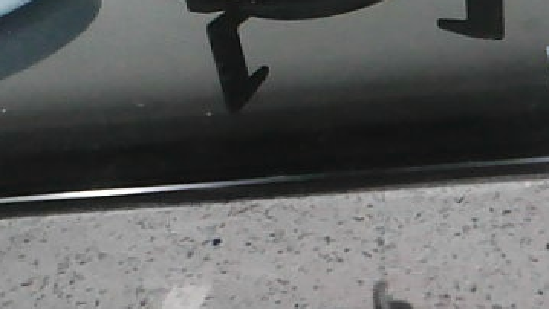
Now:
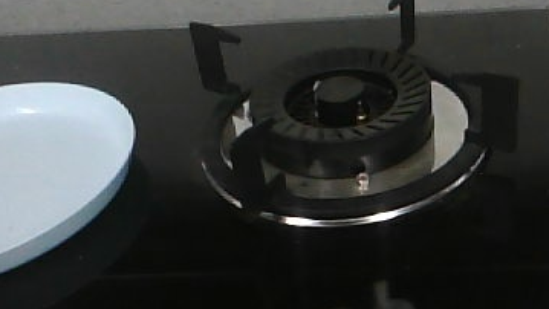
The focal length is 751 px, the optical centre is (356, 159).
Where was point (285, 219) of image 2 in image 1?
out of view
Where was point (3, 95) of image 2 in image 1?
out of view
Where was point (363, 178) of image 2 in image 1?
out of view
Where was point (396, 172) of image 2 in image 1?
out of view
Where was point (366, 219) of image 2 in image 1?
out of view
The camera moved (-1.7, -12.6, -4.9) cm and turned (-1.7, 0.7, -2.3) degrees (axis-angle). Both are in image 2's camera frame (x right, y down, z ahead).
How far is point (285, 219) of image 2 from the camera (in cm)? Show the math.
In image 1: out of view, so can't triangulate
Depth ≈ 40.0 cm
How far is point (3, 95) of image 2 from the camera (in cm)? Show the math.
In image 1: out of view, so can't triangulate
Depth ≈ 50.9 cm
